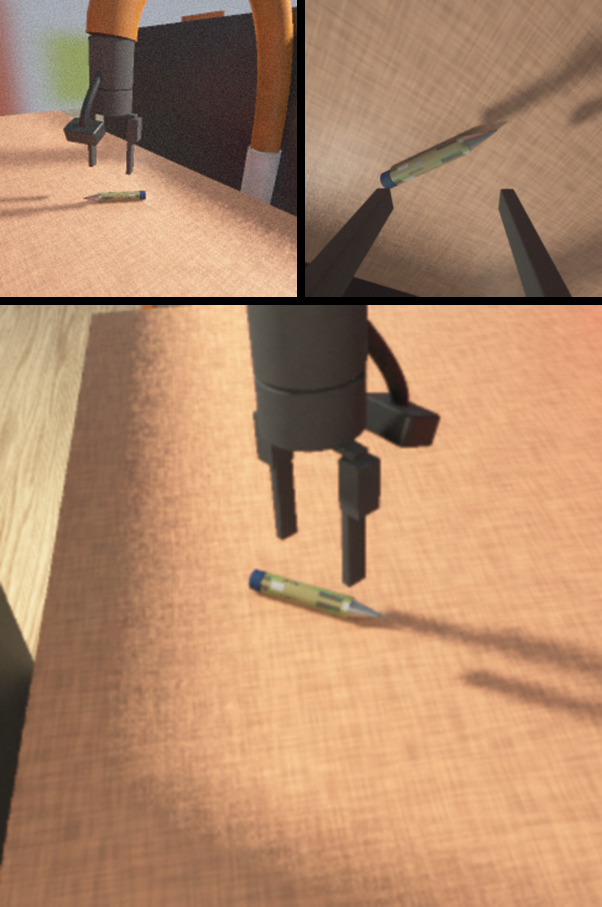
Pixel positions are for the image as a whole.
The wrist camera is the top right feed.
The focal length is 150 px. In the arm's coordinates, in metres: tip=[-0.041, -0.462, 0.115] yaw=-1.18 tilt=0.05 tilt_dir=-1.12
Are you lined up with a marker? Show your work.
Marker: at (433, 159)
Where the gripper would land: (449, 158)
Error right in the picture ~ -0.014 m
Error up in the picture ~ 0.008 m
Picture right, in the arm's axes = (cos(yaw), sin(yaw)) = (cos(-1.18), sin(-1.18)) = (0.381, -0.925)
Picture up, in the arm's axes = (-sin(yaw), cos(yaw)) = (0.925, 0.381)
Move = error right * picture right + error up * picture up = -0.014 * (0.381, -0.925) + 0.008 * (0.925, 0.381) = (0.002, 0.016) m
Target = tip + move = (-0.041, -0.462) + (0.002, 0.016) = (-0.039, -0.446) m
Distance to move = sqrt(0.002**2 + 0.016**2) = 0.016 m
Lined up (within 0.02 m)? 0.016 < 0.02, so yes
